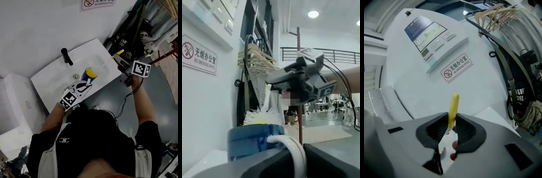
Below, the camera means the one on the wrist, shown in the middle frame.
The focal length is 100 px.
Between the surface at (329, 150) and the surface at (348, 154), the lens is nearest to the surface at (348, 154).
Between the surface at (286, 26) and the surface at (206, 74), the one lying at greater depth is the surface at (286, 26).
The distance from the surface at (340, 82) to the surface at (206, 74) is 0.55 m.
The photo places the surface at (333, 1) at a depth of 2.98 m.
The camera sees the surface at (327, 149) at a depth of 1.42 m.
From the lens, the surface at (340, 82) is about 0.24 m away.
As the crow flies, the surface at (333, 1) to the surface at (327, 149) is 5.27 m.
